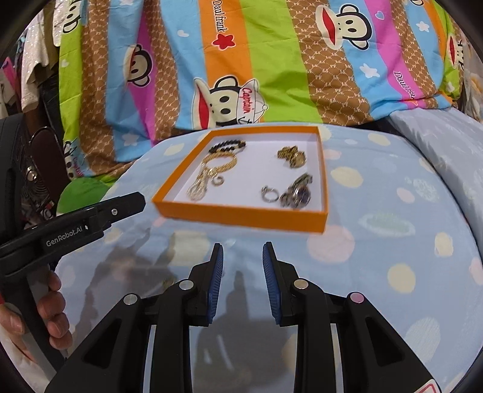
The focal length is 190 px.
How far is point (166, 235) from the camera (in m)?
0.215
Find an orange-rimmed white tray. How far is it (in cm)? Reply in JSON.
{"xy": [241, 215], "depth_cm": 18.9}
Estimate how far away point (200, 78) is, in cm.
42.6
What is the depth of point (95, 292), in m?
0.165
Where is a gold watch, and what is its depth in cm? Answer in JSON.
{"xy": [292, 157], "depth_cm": 26.7}
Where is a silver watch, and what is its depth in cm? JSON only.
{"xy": [297, 193], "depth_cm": 20.7}
